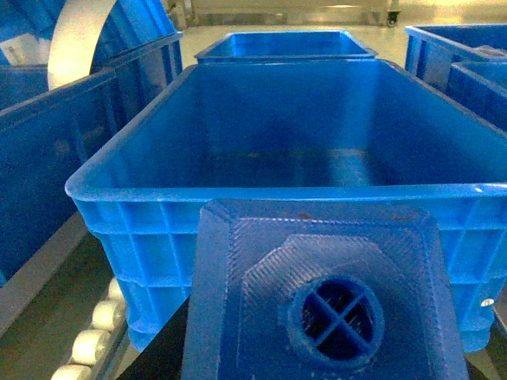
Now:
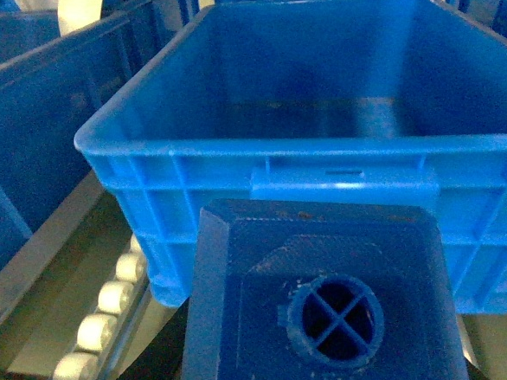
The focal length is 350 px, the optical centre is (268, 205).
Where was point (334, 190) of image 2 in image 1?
hidden
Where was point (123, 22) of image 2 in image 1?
[110, 78]
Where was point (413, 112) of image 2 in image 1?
[382, 163]
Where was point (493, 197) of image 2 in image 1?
[452, 239]
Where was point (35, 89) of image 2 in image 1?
[21, 139]
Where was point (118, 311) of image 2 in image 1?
[94, 361]
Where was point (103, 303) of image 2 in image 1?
[77, 353]
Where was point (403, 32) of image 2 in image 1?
[369, 92]
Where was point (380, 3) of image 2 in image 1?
[347, 66]
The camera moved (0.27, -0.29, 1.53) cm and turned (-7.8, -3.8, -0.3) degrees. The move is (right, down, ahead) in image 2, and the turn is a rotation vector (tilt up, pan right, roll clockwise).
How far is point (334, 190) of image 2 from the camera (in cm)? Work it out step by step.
Match in image 1: hidden, so can't triangulate
Estimated depth ≈ 18.5 cm
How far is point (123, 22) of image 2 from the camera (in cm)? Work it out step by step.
Match in image 1: (110, 78)
Lens distortion: small
Corrected for the turn = (110, 78) rotated by (7.8, 3.8, 0.3) degrees = (129, 25)
Parallax in x = 129 - 123 = 6 px, too small to triangulate
Estimated depth ≈ 51.3 cm
